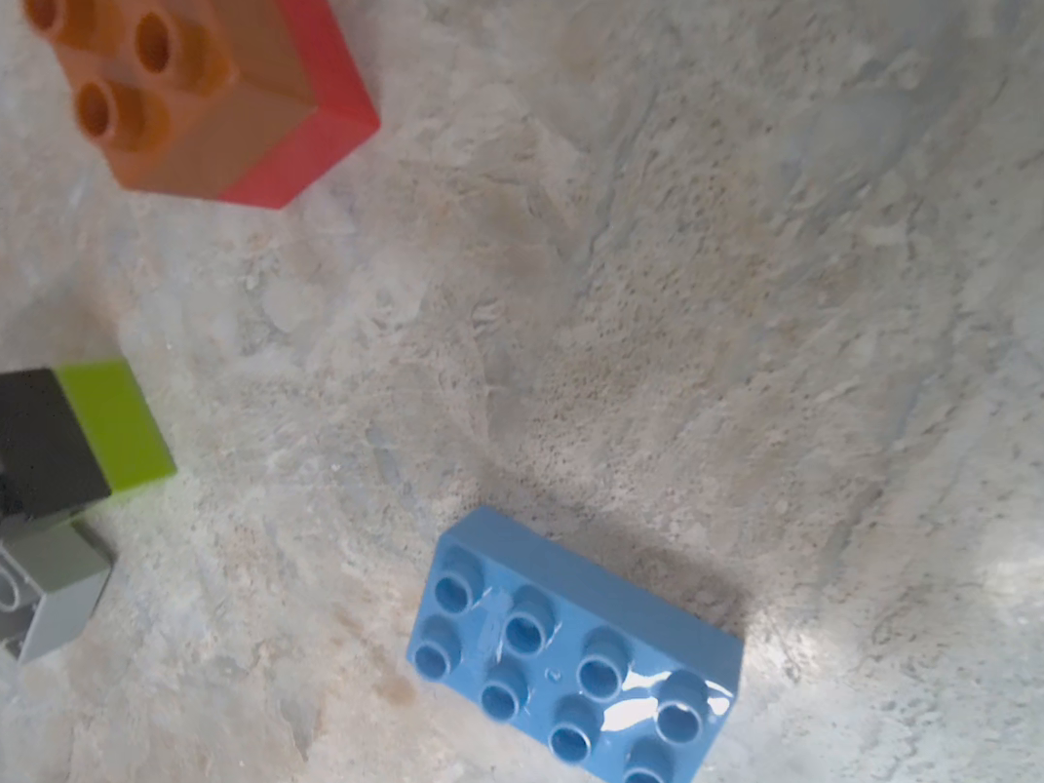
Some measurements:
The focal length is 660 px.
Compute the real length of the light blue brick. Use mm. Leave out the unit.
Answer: 64
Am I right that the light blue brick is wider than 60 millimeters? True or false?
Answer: false
